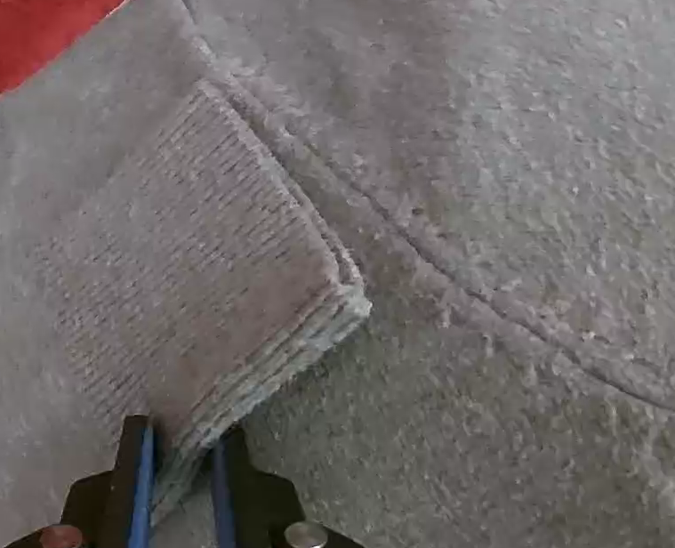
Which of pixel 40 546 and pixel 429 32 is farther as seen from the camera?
pixel 429 32

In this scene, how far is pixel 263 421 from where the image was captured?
124 millimetres

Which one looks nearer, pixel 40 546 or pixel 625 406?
pixel 40 546

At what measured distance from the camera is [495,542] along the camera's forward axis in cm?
10.2

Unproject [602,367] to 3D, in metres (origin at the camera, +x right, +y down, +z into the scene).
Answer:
(0.055, 0.018, 0.102)

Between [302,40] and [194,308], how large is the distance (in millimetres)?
80

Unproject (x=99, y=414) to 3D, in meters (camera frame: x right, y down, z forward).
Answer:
(-0.062, 0.038, 0.134)

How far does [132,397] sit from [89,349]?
22 millimetres

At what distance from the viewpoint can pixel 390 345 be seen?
118 millimetres

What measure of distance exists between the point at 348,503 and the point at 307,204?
6.7 centimetres

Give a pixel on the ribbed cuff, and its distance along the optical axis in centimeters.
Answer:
[192, 258], 13.1 centimeters

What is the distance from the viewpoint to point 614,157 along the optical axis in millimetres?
113

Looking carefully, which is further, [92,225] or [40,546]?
[92,225]

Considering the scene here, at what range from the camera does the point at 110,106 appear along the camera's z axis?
15.7cm

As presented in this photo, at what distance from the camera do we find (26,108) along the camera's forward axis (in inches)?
6.82

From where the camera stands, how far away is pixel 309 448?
119 mm

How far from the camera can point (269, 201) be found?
0.126m

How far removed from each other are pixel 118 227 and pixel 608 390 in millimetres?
128
